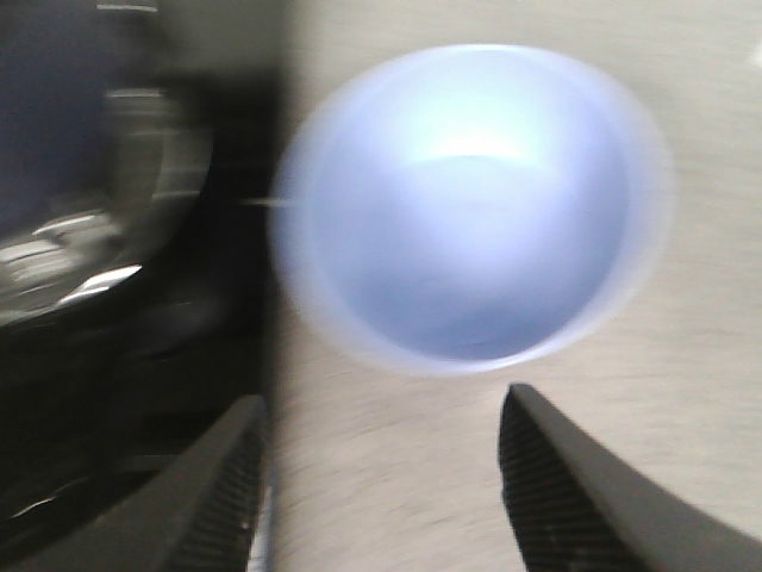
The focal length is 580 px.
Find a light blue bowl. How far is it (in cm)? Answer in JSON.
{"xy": [474, 193], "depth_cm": 29.7}
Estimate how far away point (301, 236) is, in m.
0.26
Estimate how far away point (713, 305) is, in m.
0.29
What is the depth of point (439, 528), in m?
0.27
